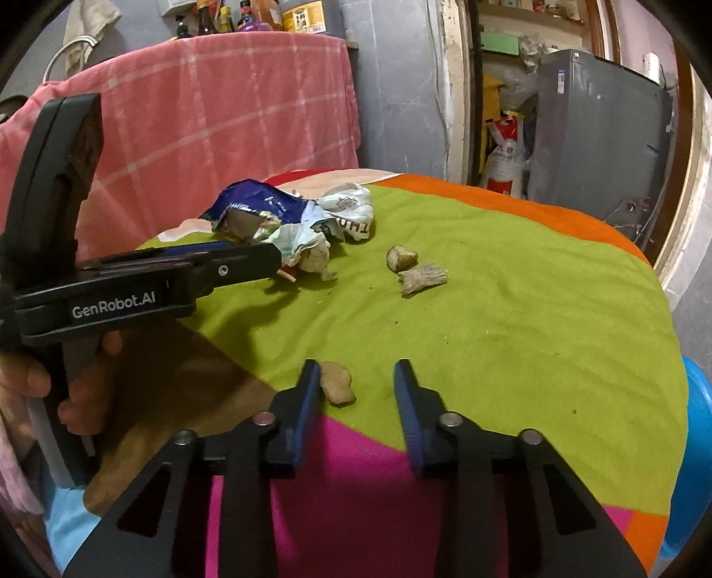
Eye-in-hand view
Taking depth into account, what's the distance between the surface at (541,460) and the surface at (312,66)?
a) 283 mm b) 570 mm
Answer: b
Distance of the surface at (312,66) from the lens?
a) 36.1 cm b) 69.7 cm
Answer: a
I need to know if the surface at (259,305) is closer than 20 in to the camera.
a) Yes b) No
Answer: a
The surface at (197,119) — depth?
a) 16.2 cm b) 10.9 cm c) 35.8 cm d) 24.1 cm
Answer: d
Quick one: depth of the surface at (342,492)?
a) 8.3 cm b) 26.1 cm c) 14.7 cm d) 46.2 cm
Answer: a
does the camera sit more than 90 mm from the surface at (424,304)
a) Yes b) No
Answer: a
